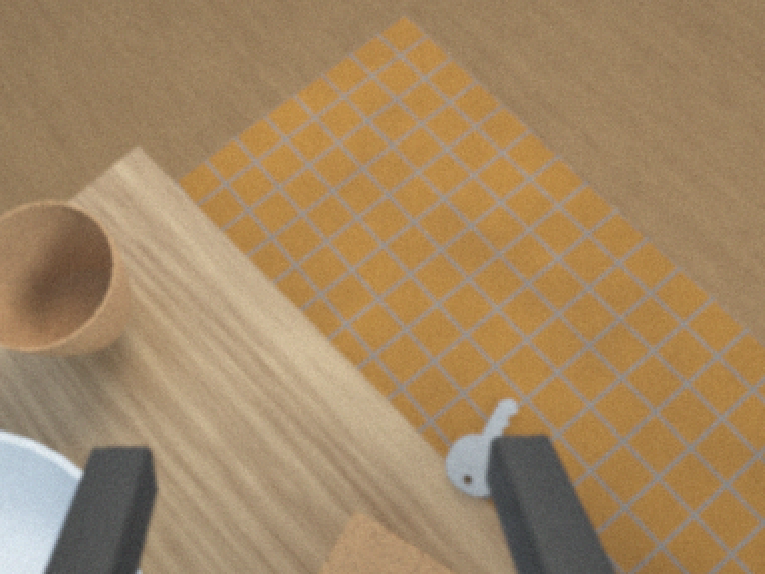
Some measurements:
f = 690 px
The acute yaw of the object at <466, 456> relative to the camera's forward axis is 30 deg.
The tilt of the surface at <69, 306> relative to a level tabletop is 0 deg.
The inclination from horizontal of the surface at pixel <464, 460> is 0 deg.
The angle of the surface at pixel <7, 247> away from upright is 9 deg.
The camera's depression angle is 71 deg.
